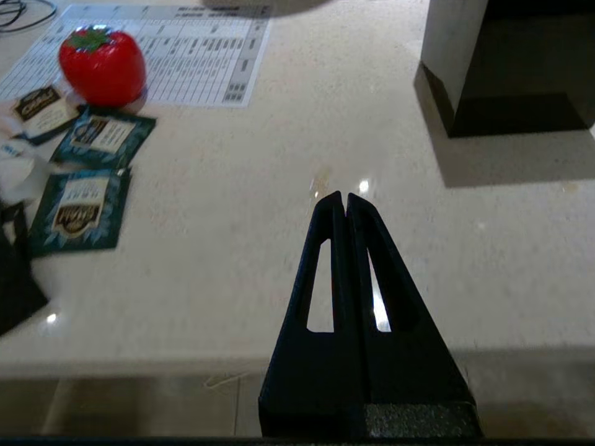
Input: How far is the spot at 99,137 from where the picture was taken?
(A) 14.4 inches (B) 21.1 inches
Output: A
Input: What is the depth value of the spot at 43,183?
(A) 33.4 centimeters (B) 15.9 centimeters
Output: A
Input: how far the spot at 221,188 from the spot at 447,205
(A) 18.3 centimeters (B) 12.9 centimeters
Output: A
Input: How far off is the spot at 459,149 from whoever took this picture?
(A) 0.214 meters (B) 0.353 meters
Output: B
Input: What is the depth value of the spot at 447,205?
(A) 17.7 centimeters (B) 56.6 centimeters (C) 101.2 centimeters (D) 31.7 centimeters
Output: D
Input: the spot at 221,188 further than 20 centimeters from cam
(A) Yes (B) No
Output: A
